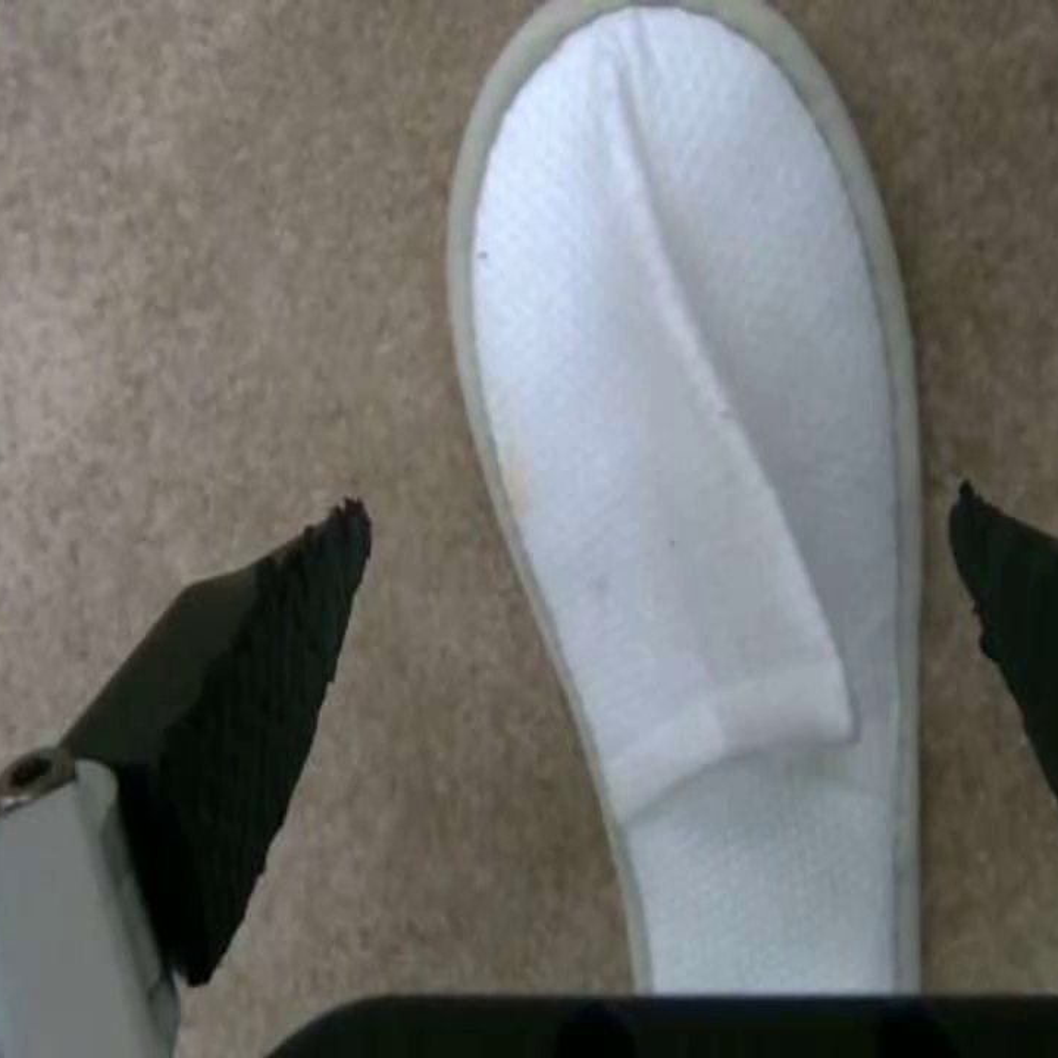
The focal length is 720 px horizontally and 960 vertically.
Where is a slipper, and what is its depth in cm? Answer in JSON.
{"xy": [694, 441], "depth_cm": 15.7}
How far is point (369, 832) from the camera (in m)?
0.259
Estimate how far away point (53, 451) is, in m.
0.250
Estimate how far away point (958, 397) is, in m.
0.187
